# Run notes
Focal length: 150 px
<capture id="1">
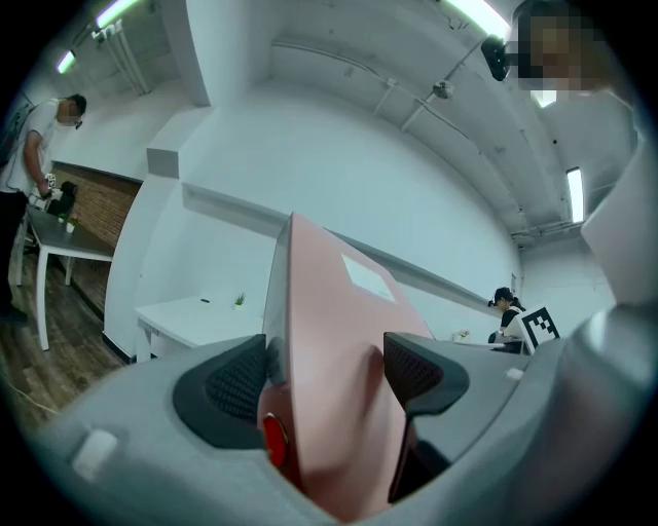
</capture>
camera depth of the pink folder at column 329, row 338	3.2 in
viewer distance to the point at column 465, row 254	61.8 in
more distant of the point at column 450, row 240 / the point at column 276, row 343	the point at column 450, row 240
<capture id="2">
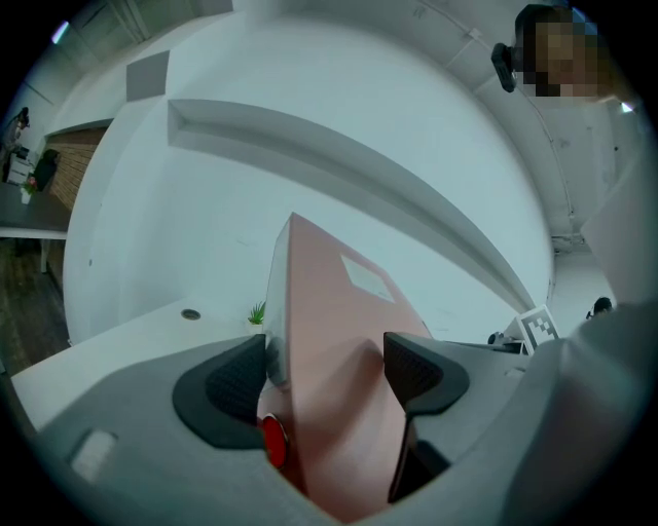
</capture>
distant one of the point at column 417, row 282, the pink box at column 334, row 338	the point at column 417, row 282
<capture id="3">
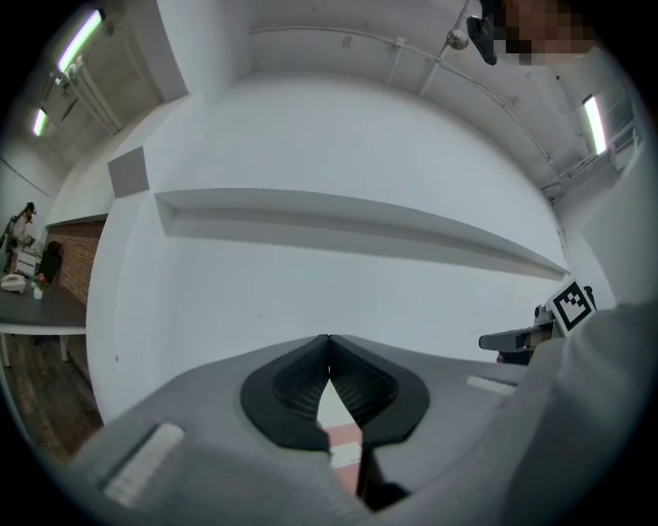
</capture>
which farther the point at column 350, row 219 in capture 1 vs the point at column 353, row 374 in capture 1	the point at column 350, row 219 in capture 1
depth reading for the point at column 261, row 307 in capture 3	22.4 in
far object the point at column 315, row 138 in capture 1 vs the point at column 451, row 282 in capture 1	the point at column 451, row 282 in capture 1
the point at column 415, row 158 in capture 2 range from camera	19.6 in
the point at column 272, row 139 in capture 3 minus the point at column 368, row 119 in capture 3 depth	-5.3 in
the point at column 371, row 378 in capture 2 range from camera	3.0 in
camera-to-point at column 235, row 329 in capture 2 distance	18.6 in
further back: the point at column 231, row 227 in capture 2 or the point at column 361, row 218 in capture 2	the point at column 361, row 218 in capture 2
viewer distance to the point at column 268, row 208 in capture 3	25.4 in
